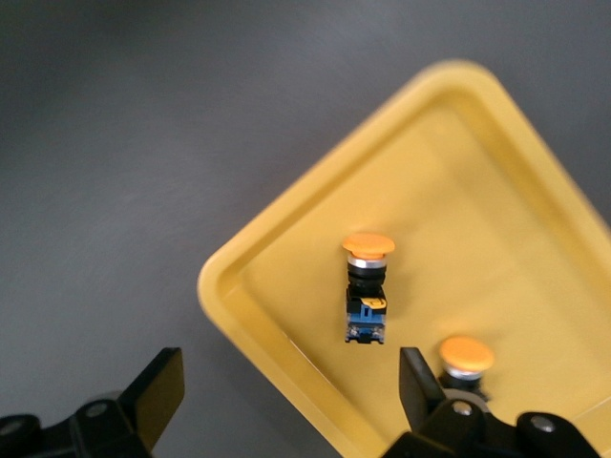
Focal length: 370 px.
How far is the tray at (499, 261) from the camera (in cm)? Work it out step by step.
Real size ≈ 27.2 cm
Edges: (322, 434), (587, 201)
Apparent size = √((587 − 322)² + (434 − 201)²) = 353 px
Distance = focal length × real size / apparent size = 370 × 27.2 / 353 = 28.5 cm
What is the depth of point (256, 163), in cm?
29.3
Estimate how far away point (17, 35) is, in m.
0.286
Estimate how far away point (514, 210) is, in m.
0.286
